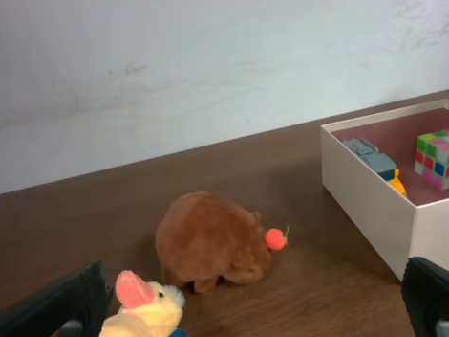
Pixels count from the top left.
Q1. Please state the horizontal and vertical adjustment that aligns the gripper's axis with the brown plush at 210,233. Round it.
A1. Left by 4 cm and down by 11 cm.

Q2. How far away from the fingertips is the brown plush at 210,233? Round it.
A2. Approx. 20 cm.

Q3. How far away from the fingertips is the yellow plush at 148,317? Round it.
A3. Approx. 19 cm.

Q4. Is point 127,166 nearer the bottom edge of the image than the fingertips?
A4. No.

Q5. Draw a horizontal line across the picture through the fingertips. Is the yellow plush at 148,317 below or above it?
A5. Below.

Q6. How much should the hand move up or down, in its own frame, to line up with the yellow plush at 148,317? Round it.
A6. Down by 14 cm.

